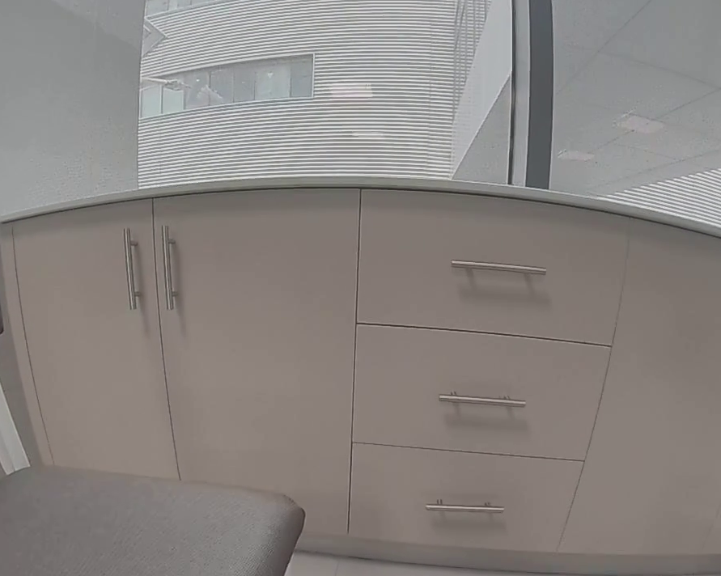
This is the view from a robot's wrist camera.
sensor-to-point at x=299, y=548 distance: 0.834 m.
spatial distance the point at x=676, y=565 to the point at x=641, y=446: 0.438 m.
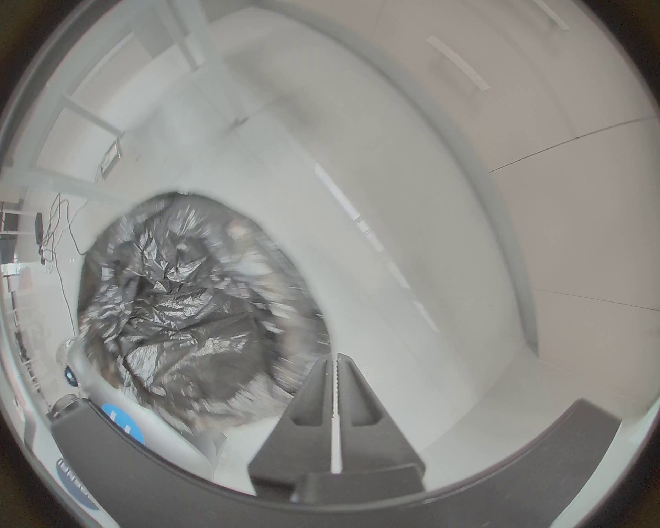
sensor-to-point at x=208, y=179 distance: 0.337 m.
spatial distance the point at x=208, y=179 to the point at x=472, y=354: 0.902 m.
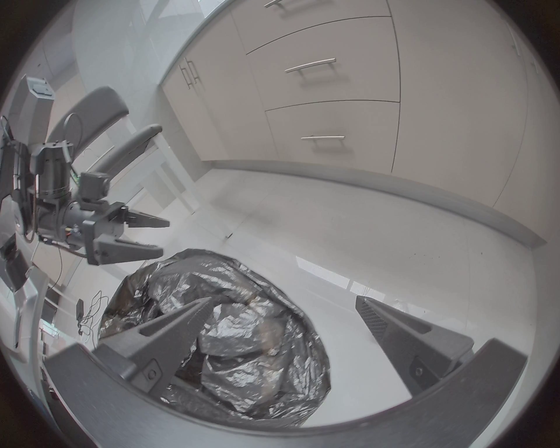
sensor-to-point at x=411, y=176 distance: 0.355 m.
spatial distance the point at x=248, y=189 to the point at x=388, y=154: 0.630 m.
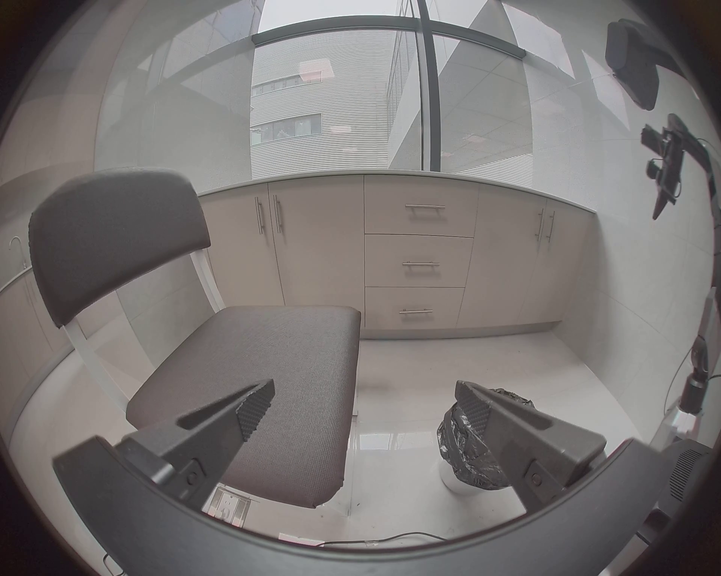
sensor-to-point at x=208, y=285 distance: 0.415 m.
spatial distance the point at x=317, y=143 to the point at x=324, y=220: 0.693 m.
